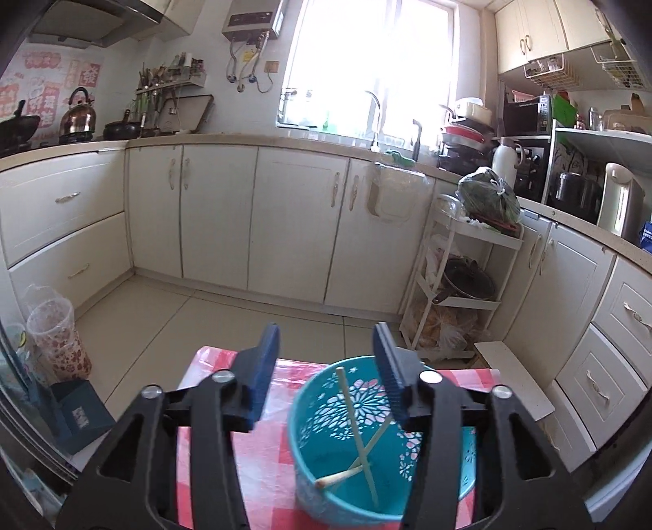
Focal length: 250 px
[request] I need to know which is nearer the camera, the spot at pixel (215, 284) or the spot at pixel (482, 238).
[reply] I'd say the spot at pixel (482, 238).
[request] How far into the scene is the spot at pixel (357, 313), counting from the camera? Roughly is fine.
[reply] It's about 118 centimeters away.
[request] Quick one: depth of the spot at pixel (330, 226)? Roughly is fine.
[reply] Roughly 101 centimeters.
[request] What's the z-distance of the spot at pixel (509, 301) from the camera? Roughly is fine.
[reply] Estimated at 81 centimeters.
